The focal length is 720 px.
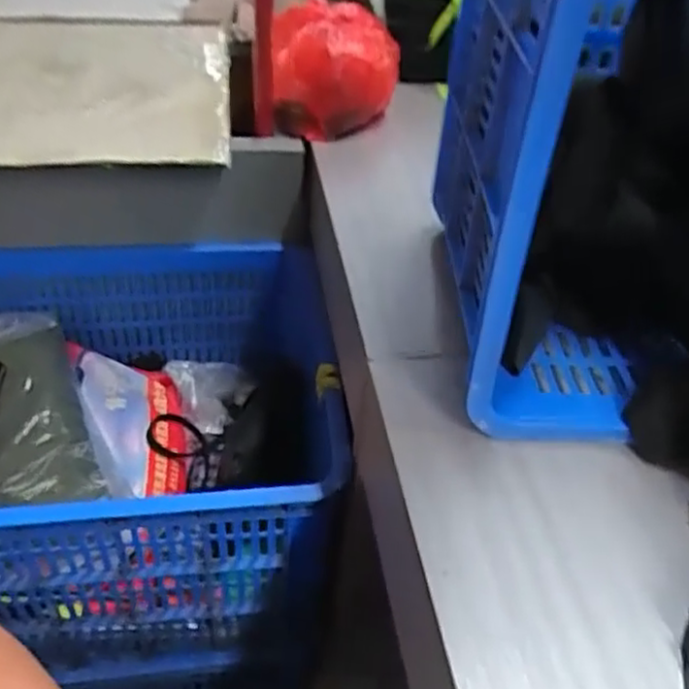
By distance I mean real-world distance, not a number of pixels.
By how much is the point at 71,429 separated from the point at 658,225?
0.647 meters

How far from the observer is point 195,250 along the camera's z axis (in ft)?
3.038

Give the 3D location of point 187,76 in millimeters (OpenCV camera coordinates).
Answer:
(-210, -361, 958)

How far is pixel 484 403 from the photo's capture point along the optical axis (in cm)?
52.0

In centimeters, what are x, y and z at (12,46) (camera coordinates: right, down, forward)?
(-46.6, -41.9, 100.3)

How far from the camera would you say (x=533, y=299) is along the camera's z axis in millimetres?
496

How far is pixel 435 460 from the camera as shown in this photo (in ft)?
1.686

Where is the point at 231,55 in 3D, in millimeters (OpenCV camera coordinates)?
(-163, -416, 1024)

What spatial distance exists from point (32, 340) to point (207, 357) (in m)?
0.241

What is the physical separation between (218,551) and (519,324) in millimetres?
395

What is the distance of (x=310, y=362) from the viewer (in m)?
1.027

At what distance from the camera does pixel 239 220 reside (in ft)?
2.956

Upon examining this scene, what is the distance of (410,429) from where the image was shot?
1.786ft

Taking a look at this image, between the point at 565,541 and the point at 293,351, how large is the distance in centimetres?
60.3

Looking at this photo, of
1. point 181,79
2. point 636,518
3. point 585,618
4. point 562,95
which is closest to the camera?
point 562,95

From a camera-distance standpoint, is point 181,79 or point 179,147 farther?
point 181,79

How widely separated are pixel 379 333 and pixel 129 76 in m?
0.599

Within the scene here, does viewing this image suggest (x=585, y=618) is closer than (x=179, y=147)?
Yes

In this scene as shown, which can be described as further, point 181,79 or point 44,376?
point 181,79

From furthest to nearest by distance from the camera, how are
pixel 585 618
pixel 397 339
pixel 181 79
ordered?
pixel 181 79, pixel 397 339, pixel 585 618

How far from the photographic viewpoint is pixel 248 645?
0.839 m

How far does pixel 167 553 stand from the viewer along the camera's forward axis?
2.328 ft

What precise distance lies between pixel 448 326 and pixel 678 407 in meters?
0.194
